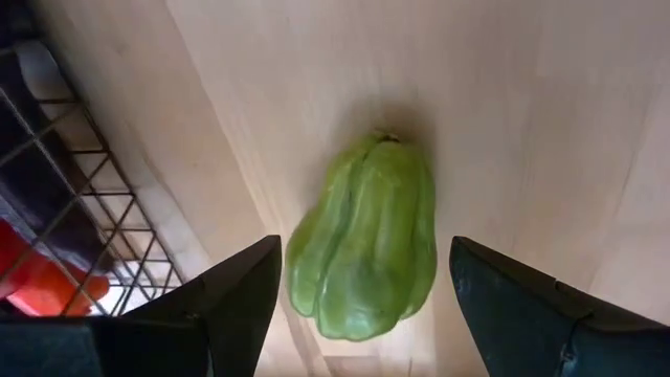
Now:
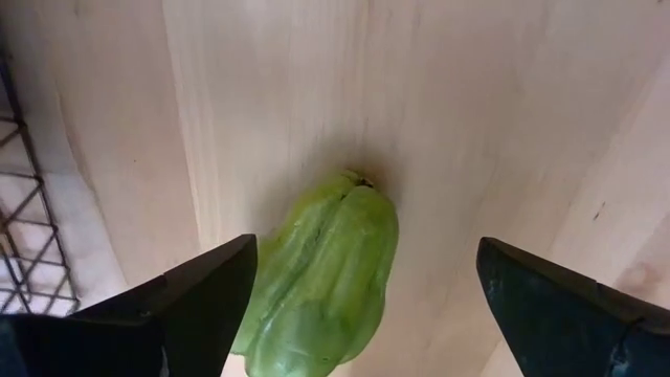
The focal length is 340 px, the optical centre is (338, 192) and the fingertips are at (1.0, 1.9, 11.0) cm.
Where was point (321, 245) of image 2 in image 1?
[355, 205]
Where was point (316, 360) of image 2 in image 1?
[375, 314]
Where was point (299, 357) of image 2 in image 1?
[359, 312]
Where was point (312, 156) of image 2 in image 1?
[338, 126]
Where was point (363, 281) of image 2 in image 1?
[404, 232]
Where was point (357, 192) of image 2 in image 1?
[379, 149]
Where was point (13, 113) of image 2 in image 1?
[101, 146]
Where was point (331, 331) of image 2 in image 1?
[382, 285]
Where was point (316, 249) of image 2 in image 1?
[352, 210]
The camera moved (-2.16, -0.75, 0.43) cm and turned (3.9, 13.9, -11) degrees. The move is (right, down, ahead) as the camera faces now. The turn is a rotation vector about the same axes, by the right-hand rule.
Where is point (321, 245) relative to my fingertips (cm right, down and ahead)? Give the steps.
Match in image 1: (355, 205)
Lens distortion: small
Corrected for the turn = (355, 205) rotated by (-3.9, -13.9, 11) degrees = (267, 224)
Shift in x = 267 - 321 = -54 px
Pixels from centre = 267 - 338 = -71 px
Depth = (focal length * move right - pixels from centre * move ahead) / shift = (340 * (-2.16) - (-71) * 0.43) / (-54) = (-734.4 - (-30.53)) / (-54) = -703.87 / (-54) = 13.0 cm
Right of the camera = (x - centre x) * depth / focal length = (321 - 338) * 13.0 / 340 = -0.7 cm
Down from the camera = (y - centre y) * depth / focal length = (245 - 192) * 13.0 / 340 = 2.0 cm
From the fingertips = (right, down, depth) - fingertips = (-0.7, 2.0, 13.0) - (1.0, 1.9, 11.0) = (-1.7, 0.1, 2.0) cm
Is that point where the fingertips would close? no
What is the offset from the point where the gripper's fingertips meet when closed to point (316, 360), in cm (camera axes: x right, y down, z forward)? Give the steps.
Match in image 1: (375, 314)
Lens distortion: small
Corrected for the turn = (375, 314) rotated by (-3.9, -13.9, 11) degrees = (265, 339)
Shift in x = 265 - 316 = -51 px
Pixels from centre = 265 - 338 = -73 px
Depth = (focal length * move right - pixels from centre * move ahead) / shift = (340 * (-2.16) - (-73) * 0.43) / (-51) = (-734.4 - (-31.39)) / (-51) = -703.01 / (-51) = 13.8 cm
Right of the camera = (x - centre x) * depth / focal length = (316 - 338) * 13.8 / 340 = -0.9 cm
Down from the camera = (y - centre y) * depth / focal length = (360 - 192) * 13.8 / 340 = 6.8 cm
From the fingertips = (right, down, depth) - fingertips = (-0.9, 6.8, 13.8) - (1.0, 1.9, 11.0) = (-1.9, 4.9, 2.8) cm
Is that point where the fingertips would close? no
